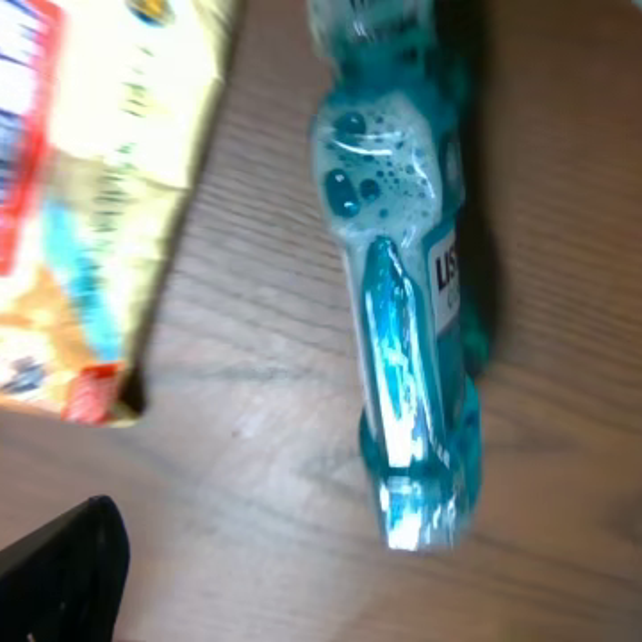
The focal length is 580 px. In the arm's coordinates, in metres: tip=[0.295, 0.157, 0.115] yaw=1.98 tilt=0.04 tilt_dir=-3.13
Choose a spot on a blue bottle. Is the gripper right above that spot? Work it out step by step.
Blue bottle: at (400, 337)
Where the gripper would land: (394, 354)
Offset right in the picture ≈ 0.001 m
Offset up in the picture ≈ 0.005 m
Picture right, in the arm's axes = (cos(yaw), sin(yaw)) = (cos(1.98), sin(1.98)) = (-0.398, 0.917)
Picture up, in the arm's axes = (-sin(yaw), cos(yaw)) = (-0.917, -0.398)
Move = offset right × picture right + offset up × picture up = 0.001 × (-0.398, 0.917) + 0.005 × (-0.917, -0.398) = (-0.005, -0.001) m
Target = tip + move = (0.295, 0.157) + (-0.005, -0.001) = (0.290, 0.156) m
Distance to move = √((-0.005)² + (-0.001)²) = 0.005 m
Lined up (within 0.02 m)? 0.005 < 0.02, so yes
